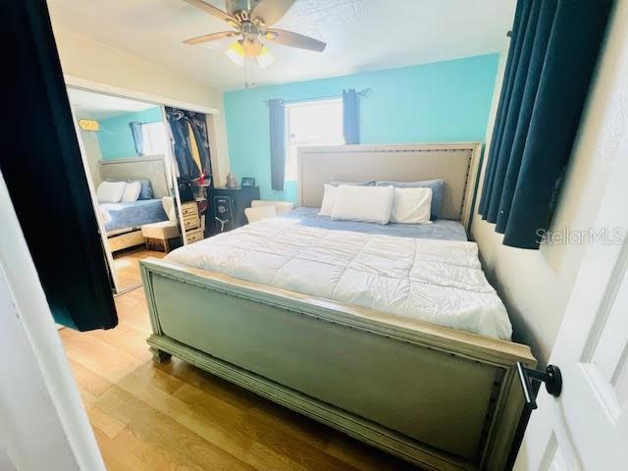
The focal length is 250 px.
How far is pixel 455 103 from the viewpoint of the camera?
2.67 metres

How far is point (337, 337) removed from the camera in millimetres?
1079

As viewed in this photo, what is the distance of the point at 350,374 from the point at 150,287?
1.30 m

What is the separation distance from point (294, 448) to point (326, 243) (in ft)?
3.48

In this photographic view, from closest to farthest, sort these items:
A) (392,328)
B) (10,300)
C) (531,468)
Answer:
(10,300) < (531,468) < (392,328)

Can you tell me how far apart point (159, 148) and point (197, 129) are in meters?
0.72

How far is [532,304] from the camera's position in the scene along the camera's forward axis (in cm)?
99

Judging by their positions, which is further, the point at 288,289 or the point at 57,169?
the point at 288,289

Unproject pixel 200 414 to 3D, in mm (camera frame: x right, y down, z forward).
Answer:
(-599, 947, 1332)

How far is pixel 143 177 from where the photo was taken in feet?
10.9

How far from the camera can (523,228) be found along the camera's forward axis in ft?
2.84

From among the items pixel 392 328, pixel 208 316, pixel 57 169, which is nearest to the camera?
pixel 57 169

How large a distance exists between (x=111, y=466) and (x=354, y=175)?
113 inches

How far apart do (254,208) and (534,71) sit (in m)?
3.28

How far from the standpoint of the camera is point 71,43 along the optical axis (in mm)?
2121

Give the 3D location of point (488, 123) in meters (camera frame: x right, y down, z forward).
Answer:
(1.77, -1.14, 2.56)

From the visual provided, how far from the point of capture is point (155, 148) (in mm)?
3232

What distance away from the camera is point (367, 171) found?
288 cm

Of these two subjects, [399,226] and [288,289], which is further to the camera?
[399,226]

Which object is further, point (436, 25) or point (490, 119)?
point (490, 119)

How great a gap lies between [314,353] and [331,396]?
227 mm

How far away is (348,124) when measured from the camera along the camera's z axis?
306 cm

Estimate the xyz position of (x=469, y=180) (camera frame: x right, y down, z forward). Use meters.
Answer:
(1.56, -0.56, 2.53)
